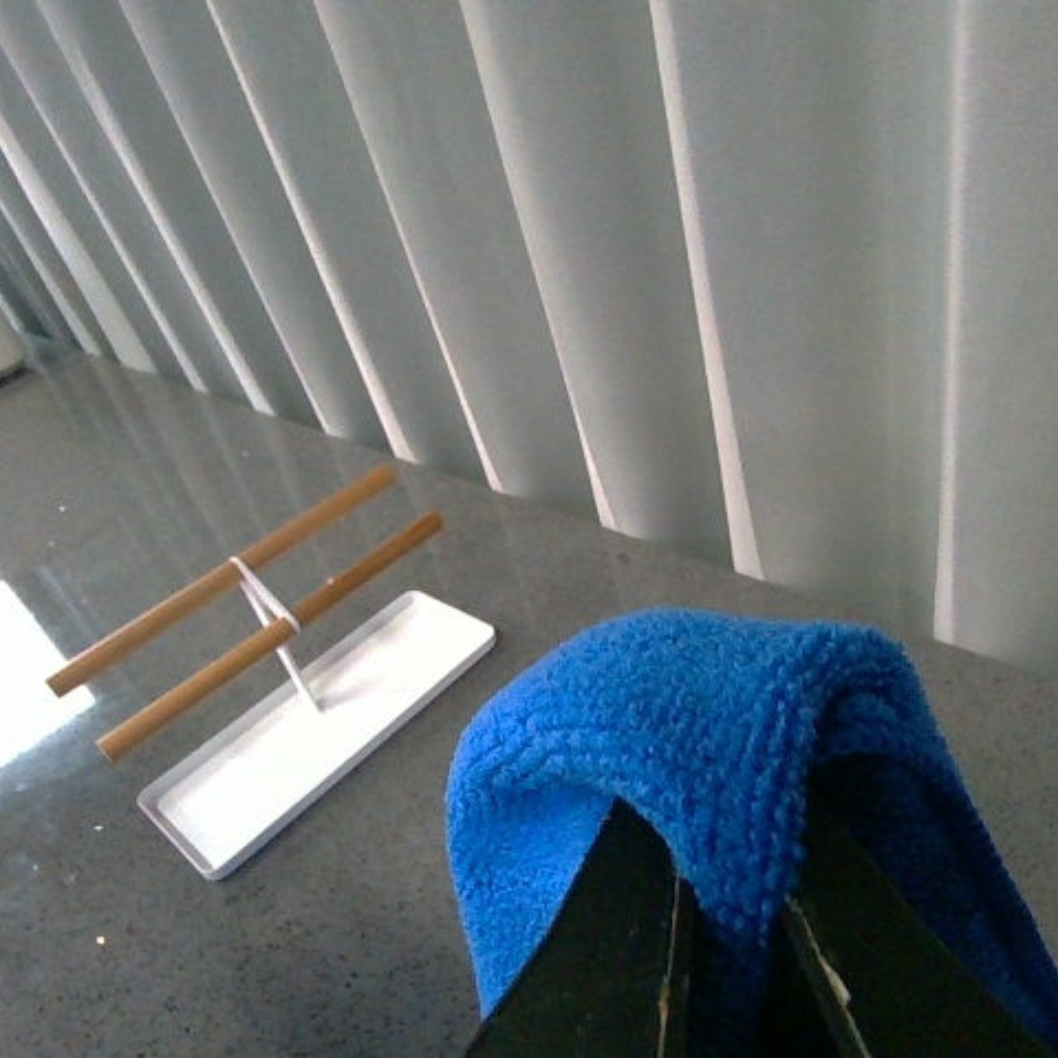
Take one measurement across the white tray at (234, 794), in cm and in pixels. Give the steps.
True span ≈ 25.1 cm
Edges: (175, 841), (453, 609)
Span in the image = sqrt((453 - 175)^2 + (841 - 609)^2) = 362 px
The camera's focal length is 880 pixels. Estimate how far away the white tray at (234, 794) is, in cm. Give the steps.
Distance from the camera = focal length * true span / span in the image = 880 * 25.1 / 362 = 61.0 cm
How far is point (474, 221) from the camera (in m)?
0.684
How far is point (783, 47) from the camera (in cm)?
45.0
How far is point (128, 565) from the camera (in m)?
0.912
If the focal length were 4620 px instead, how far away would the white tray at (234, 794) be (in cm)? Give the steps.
Distance from the camera = focal length * true span / span in the image = 4620 * 25.1 / 362 = 320.3 cm
